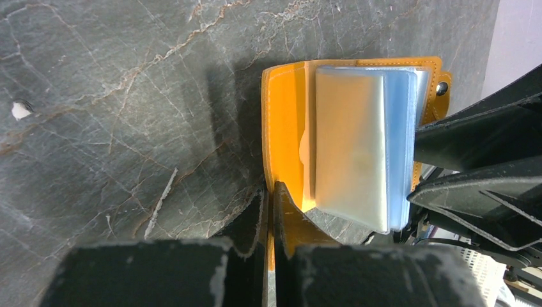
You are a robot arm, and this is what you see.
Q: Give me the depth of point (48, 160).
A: 0.091 metres.
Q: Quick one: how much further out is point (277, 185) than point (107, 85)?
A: 0.035 metres.
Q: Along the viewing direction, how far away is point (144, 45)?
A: 0.103 metres.
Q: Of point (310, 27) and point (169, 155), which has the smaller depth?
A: Point (169, 155).
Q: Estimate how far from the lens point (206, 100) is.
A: 0.126 metres.
